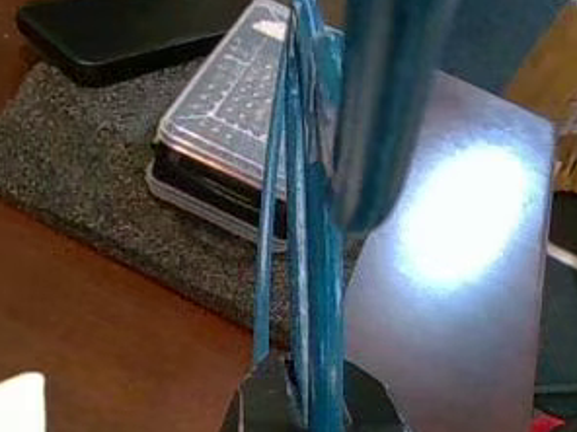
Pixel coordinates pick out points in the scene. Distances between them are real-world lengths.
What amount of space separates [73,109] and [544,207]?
30.9 cm

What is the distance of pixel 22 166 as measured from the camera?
0.404 metres

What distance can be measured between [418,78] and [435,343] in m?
0.377

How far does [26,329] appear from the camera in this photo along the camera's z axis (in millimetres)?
345

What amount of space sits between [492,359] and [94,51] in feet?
0.927

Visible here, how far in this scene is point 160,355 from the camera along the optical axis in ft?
1.192

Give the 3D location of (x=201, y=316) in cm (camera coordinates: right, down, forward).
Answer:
(-4.3, 5.0, 38.7)

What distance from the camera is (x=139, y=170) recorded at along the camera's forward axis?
42.7 cm

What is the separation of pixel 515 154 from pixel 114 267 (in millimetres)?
309

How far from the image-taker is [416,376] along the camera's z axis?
1.307ft

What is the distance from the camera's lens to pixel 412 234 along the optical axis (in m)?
0.471

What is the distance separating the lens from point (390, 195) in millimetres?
62

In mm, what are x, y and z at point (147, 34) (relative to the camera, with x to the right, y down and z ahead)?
(-87, -111, 492)

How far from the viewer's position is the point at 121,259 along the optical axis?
0.388 metres

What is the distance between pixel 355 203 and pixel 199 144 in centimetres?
33.3

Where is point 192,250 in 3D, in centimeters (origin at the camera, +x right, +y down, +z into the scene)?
(-4.9, 1.8, 40.1)

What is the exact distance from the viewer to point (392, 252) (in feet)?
1.491
